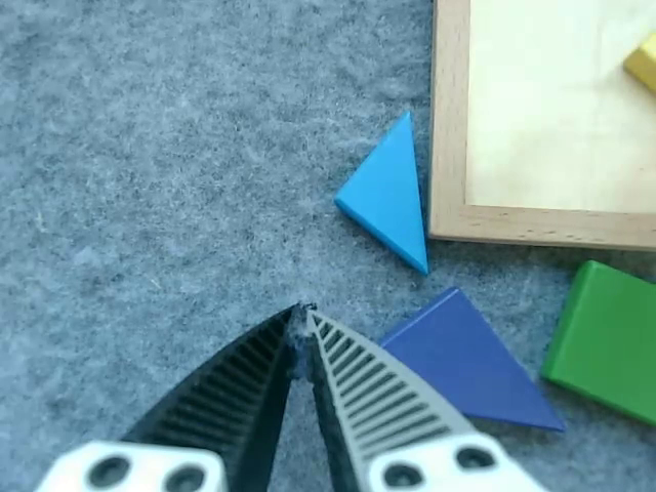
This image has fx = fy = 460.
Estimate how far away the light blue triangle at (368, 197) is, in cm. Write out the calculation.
Physical size ≈ 2.3 cm
Endpoints: (335, 201), (420, 192)
Size in the image = sqrt((420 - 335)^2 + (201 - 192)^2) = 85 px
Depth = focal length * physical size / size in the image = 460 * 2.3 / 85 = 12.4 cm
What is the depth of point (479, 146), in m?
0.134
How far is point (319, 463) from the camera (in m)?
0.127
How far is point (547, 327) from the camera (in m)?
0.129
